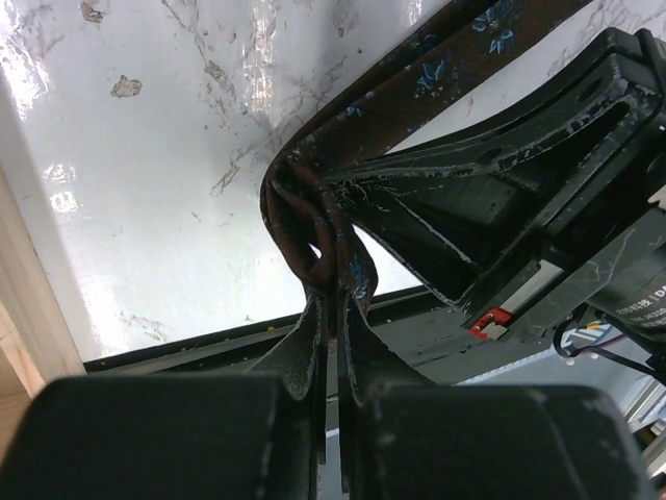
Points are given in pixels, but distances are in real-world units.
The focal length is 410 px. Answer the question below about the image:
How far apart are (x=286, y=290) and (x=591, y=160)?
176 millimetres

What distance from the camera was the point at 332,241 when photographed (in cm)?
14.7

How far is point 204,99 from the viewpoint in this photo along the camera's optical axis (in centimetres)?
16.7

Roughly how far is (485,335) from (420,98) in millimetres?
114

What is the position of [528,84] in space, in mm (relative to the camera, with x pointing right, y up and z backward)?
(109, 96, -233)

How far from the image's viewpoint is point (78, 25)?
0.138 metres

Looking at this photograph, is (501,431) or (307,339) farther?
(307,339)

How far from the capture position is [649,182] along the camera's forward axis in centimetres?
9.9

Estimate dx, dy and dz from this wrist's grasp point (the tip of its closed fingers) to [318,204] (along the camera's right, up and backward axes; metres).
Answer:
(-0.006, 0.037, -0.014)

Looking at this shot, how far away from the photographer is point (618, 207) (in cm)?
11.4

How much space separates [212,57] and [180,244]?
8.8 cm

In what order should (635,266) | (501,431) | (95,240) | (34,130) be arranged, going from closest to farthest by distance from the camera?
(501,431) < (635,266) < (34,130) < (95,240)

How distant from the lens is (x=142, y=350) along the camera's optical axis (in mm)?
227

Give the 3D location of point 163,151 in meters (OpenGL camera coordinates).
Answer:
(-0.074, 0.043, -0.172)

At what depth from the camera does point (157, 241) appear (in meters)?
0.194

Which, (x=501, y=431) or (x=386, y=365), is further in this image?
(x=386, y=365)

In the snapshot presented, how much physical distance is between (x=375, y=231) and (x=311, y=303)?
0.205 ft

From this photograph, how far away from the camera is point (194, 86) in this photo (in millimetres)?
163

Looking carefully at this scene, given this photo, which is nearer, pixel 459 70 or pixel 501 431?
pixel 501 431

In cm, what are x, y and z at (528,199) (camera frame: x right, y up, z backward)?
(6.4, 1.8, -13.8)

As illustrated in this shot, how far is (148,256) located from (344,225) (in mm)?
106

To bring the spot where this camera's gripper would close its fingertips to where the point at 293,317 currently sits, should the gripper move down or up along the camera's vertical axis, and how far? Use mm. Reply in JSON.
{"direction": "down", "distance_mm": 23}

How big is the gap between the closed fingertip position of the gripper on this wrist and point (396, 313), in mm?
163

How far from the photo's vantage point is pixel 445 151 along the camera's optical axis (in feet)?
0.494

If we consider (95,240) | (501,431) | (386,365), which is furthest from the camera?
(95,240)

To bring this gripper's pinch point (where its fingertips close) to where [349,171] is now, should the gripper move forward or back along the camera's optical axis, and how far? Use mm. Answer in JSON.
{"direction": "forward", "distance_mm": 22}

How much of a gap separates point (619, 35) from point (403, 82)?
8.6 centimetres
